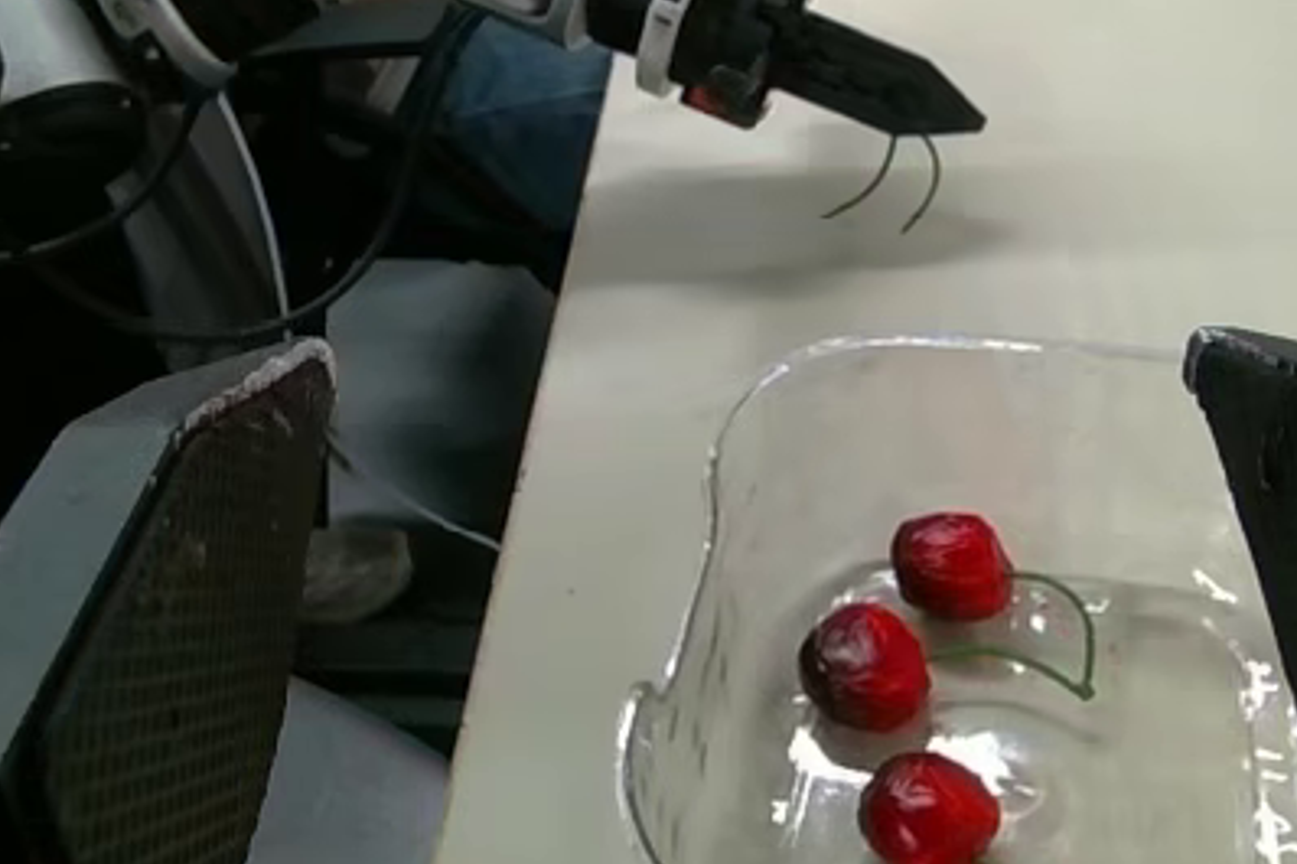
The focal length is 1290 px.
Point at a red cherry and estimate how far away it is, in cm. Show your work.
Position in the image: (858, 663)
Edge pixels: (820, 623), (912, 715)
Apparent size = √((912 − 820)² + (715 − 623)²) = 130 px
Physical size ≈ 3.1 cm
Depth = focal length × physical size / apparent size = 1290 × 3.1 / 130 = 30.8 cm
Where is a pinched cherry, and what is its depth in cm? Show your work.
Position in the image: (930, 816)
Edge pixels: (885, 863), (973, 775)
Apparent size = √((973 − 885)² + (863 − 775)²) = 124 px
Physical size ≈ 2.8 cm
Depth = focal length × physical size / apparent size = 1290 × 2.8 / 124 = 29.1 cm
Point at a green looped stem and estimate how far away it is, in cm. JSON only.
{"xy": [1077, 686], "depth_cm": 32.4}
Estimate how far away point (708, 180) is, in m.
0.508
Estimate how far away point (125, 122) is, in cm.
44.5
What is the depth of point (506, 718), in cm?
35.5
